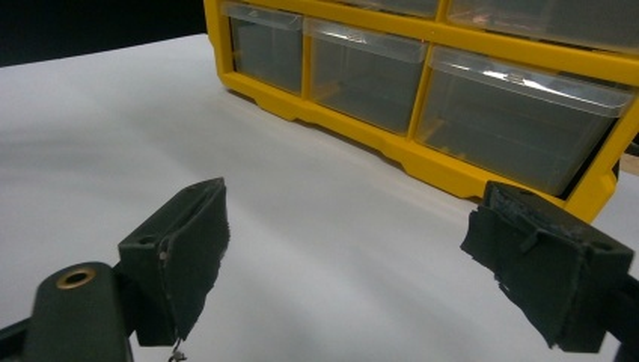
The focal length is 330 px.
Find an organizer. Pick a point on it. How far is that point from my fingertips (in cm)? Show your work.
Where the fingertips would meet: at (344, 200), depth ≈ 11.2 cm
Organizer: at (484, 106), depth ≈ 23.2 cm
Forward = object depth − fingertip depth = 23.2 − 11.2 = 12.0 cm
Right of the fingertips ≈ 10.9 cm
Down from the fingertips ≈ -5.9 cm
Straight-line distance = √(forward² + right² + down²) = √(12.0² + 10.9² + (-5.9)²) = 17.3 cm
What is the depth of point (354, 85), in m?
0.296
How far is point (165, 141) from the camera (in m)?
0.313
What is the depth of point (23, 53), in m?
0.464
